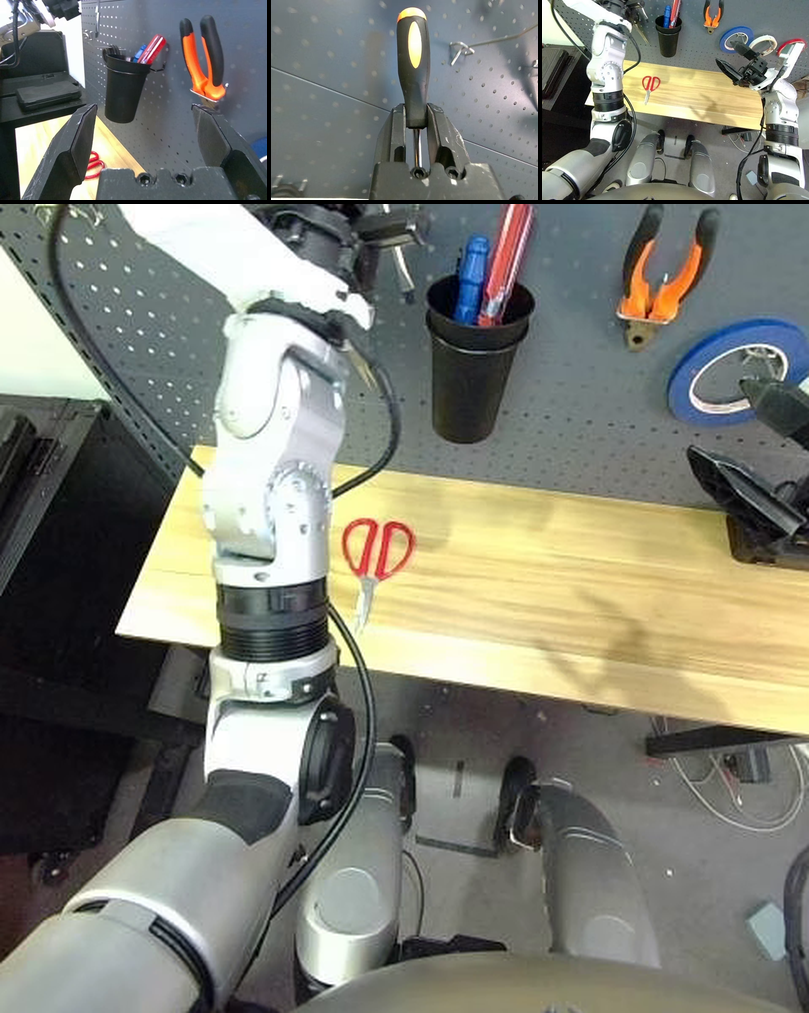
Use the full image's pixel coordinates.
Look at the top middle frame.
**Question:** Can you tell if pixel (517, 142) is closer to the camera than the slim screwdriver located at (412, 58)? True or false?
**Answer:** False.

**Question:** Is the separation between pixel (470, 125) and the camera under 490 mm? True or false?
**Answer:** True.

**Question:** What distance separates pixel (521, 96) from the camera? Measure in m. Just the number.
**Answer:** 0.26

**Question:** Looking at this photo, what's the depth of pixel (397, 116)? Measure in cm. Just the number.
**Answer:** 11

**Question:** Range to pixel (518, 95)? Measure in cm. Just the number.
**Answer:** 25

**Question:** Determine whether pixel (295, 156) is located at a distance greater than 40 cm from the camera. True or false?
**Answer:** False.

